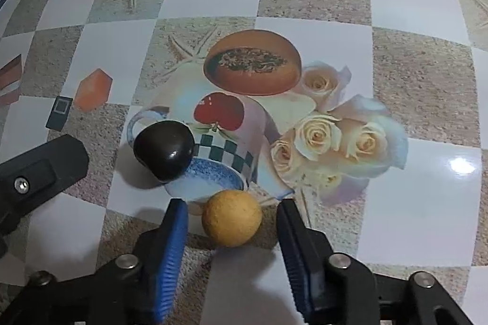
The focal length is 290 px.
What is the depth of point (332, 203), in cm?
12.4
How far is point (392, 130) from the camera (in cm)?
12.6
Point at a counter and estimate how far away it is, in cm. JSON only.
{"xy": [420, 73], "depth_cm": 12.8}
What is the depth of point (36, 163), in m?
0.080
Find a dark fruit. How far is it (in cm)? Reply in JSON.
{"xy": [164, 149], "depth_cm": 12.8}
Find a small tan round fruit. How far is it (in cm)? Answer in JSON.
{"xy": [232, 218], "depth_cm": 11.3}
